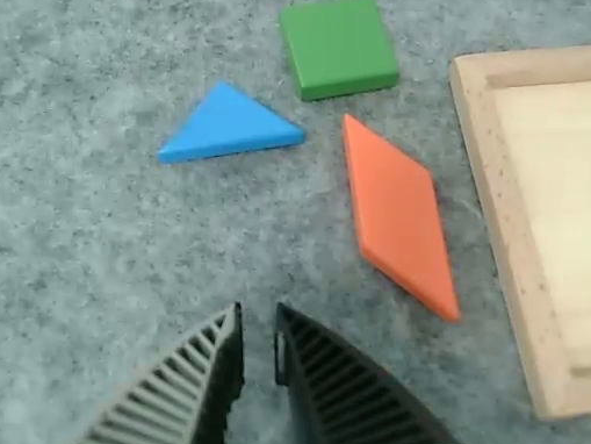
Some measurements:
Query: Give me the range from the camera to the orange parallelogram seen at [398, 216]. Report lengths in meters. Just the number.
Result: 0.153
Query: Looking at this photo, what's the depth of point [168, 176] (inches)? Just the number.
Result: 6.4
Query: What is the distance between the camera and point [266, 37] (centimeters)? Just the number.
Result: 17.9
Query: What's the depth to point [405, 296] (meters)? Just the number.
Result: 0.153
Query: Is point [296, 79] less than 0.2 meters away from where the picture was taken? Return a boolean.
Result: true
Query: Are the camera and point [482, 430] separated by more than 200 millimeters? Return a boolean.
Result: false
